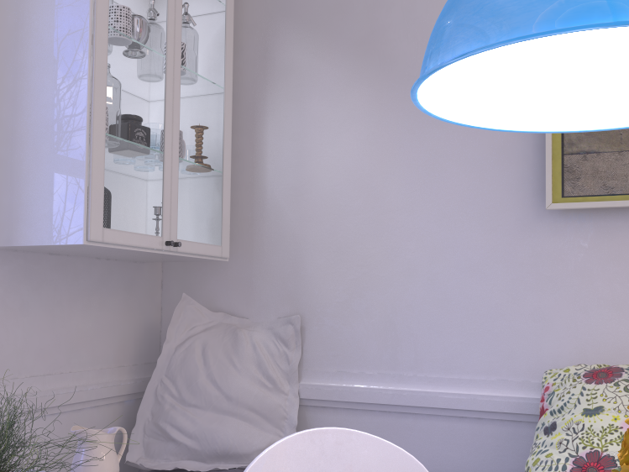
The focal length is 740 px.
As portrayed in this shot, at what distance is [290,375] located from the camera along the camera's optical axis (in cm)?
280

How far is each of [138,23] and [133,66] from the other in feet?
0.47

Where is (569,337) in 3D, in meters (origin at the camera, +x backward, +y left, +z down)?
(-2.45, -0.84, 0.33)

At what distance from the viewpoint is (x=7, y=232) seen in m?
2.20

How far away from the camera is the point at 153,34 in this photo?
242cm

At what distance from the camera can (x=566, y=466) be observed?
6.53 feet

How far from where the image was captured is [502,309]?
100 inches

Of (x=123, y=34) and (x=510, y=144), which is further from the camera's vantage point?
(x=510, y=144)

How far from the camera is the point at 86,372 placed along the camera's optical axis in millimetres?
2641

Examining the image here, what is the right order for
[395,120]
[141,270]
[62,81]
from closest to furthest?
[62,81]
[395,120]
[141,270]

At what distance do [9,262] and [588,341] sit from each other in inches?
73.8

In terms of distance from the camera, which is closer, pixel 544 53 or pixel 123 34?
pixel 544 53

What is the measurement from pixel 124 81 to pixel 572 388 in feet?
5.34

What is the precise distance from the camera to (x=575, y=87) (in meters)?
1.43

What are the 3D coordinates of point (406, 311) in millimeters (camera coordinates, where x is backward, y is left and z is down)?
(-2675, -332, 271)

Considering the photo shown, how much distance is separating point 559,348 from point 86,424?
1.67 metres

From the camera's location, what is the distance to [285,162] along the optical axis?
2920mm

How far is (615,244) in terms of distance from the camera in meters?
2.43

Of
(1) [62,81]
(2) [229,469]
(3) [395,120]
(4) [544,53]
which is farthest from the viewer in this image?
(3) [395,120]

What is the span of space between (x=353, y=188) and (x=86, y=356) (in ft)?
3.77

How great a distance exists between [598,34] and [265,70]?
1781mm

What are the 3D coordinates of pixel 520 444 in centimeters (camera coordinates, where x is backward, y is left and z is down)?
(-248, -69, 70)

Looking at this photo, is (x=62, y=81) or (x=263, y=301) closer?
(x=62, y=81)
